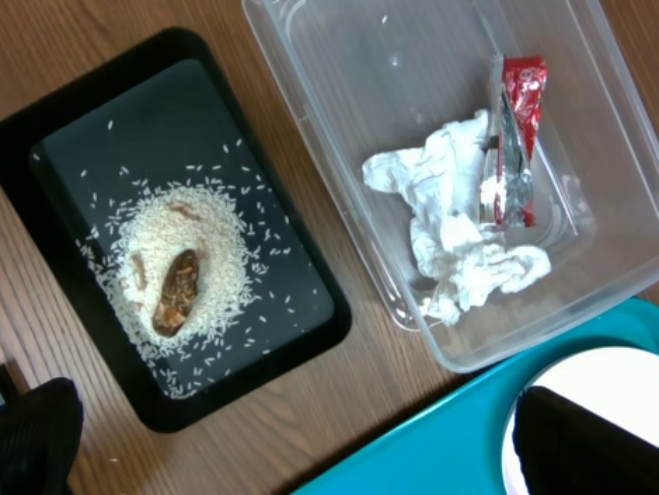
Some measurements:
how far forward must the claw go to be level with the black tray located at x=175, y=117
Report lengths in cm. Number only. -> 30.7
What is the remaining forward travel for the fingers to reach the white plate located at x=621, y=382? Report lengths in cm. Number only. -> 23.2
How much should the claw move across and up or down to aim at the black tray located at x=175, y=117? Report lengths in cm. -> left: 10.1; up: 0.2
